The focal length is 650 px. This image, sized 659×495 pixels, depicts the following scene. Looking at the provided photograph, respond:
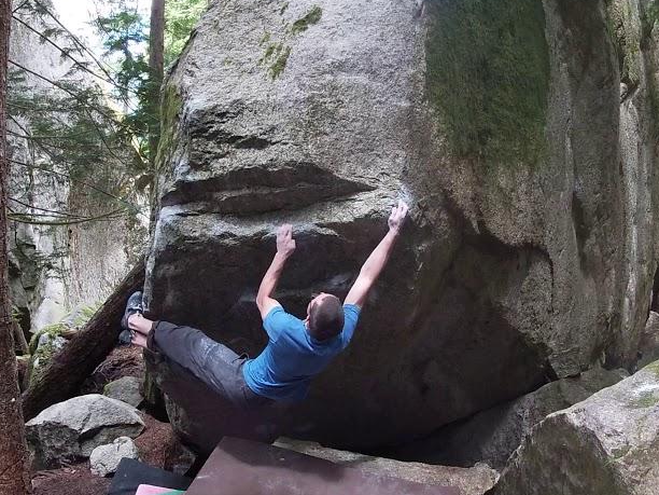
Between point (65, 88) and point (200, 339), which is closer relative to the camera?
point (200, 339)

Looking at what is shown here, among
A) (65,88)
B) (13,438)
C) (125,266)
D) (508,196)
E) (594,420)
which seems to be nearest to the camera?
(594,420)

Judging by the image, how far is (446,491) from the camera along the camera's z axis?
3.95 m

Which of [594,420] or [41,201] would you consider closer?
[594,420]

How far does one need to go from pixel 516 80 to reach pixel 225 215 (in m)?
2.55

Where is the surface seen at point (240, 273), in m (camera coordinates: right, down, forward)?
(-0.64, 0.18, 4.65)

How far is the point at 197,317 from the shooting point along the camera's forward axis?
4914 mm

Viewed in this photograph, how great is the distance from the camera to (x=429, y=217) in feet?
14.2

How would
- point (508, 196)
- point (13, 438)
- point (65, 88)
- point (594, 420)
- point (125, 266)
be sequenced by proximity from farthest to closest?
point (125, 266) → point (65, 88) → point (508, 196) → point (13, 438) → point (594, 420)

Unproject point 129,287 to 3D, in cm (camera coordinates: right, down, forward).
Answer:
(-213, 42, 691)

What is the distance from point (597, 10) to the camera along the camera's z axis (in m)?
6.37

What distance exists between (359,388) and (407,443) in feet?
3.15

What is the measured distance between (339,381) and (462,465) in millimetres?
1285

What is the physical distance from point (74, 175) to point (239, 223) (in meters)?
5.03

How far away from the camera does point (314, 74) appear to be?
4.40 metres

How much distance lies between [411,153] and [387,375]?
1.97m

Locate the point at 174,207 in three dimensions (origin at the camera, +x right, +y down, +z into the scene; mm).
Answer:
(-1099, -284, 4620)

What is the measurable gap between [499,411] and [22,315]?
11.2 m

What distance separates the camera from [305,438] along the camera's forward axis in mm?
5673

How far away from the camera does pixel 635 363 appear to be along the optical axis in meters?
7.71

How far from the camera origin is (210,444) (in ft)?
18.5

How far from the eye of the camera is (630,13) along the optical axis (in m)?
7.68

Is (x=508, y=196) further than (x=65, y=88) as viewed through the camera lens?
No
